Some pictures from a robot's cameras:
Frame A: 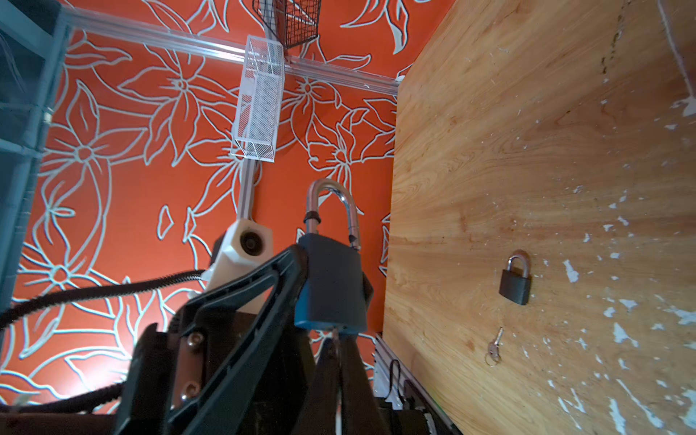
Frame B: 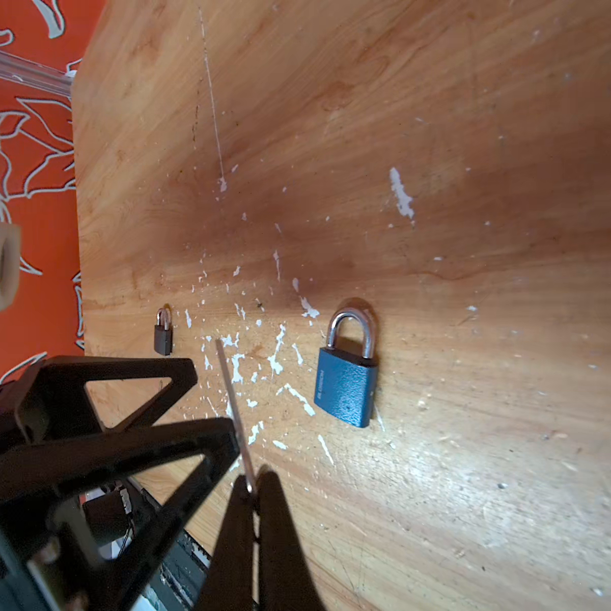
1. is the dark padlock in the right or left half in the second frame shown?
left
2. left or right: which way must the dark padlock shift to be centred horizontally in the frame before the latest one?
left
